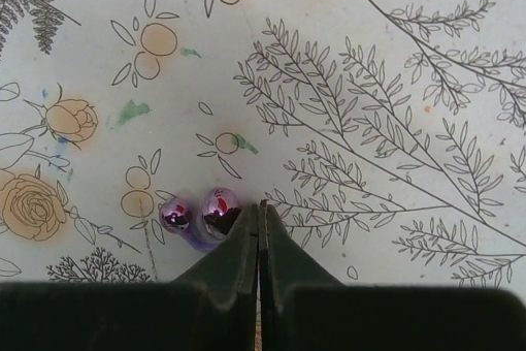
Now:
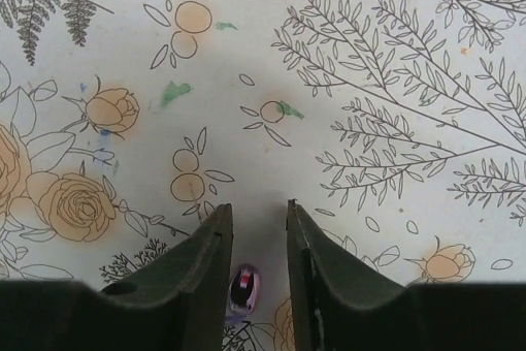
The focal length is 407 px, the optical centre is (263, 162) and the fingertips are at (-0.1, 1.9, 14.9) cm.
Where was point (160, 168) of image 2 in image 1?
[112, 181]
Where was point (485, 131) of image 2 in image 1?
[438, 191]
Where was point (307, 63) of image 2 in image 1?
[267, 100]
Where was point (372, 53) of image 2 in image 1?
[334, 98]
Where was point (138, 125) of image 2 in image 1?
[95, 137]
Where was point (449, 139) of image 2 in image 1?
[400, 194]
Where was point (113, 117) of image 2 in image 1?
[72, 126]
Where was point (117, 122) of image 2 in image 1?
[75, 132]
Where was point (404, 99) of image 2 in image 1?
[361, 149]
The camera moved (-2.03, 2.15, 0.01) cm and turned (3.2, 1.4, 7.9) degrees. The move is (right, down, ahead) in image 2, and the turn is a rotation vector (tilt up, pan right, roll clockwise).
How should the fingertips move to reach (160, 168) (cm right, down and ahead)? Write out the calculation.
Same point in image 1: (112, 181)
Lens distortion: small
Corrected for the turn = (112, 181) rotated by (-3.2, -1.4, -7.9) degrees = (105, 226)
Parallax in y = 226 - 168 = 58 px
Pixels from centre = 226 - 162 = 64 px
Depth = (focal length · move down - pixels from centre · move ahead) / parallax = (407 · 2.15 - 64 · 0.01) / 58 = (875.05 - 0.64) / 58 = 874.41 / 58 = 15.1 cm
Right of the camera = (x - centre x) · depth / focal length = (160 - 263) · 15.1 / 407 = -3.8 cm
Down from the camera = (y - centre y) · depth / focal length = (168 - 162) · 15.1 / 407 = 0.2 cm
Offset = (right, down, depth) - fingertips = (-3.8, 0.2, 15.1) - (-0.1, 1.9, 14.9) = (-3.7, -1.7, 0.2) cm
Between the fingers? maybe
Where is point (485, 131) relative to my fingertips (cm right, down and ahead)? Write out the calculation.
Same point in image 1: (438, 191)
Lens distortion: small
Corrected for the turn = (438, 191) rotated by (-3.2, -1.4, -7.9) degrees = (431, 190)
Parallax in y = 190 - 131 = 59 px
Pixels from centre = 190 - 162 = 28 px
Depth = (focal length · move down - pixels from centre · move ahead) / parallax = (407 · 2.15 - 28 · 0.01) / 59 = (875.05 - 0.28) / 59 = 874.77 / 59 = 14.8 cm
Right of the camera = (x - centre x) · depth / focal length = (485 - 263) · 14.8 / 407 = 8.1 cm
Down from the camera = (y - centre y) · depth / focal length = (131 - 162) · 14.8 / 407 = -1.1 cm
Offset = (right, down, depth) - fingertips = (8.1, -1.1, 14.8) - (-0.1, 1.9, 14.9) = (8.2, -3.0, -0.1) cm
Between the fingers? no
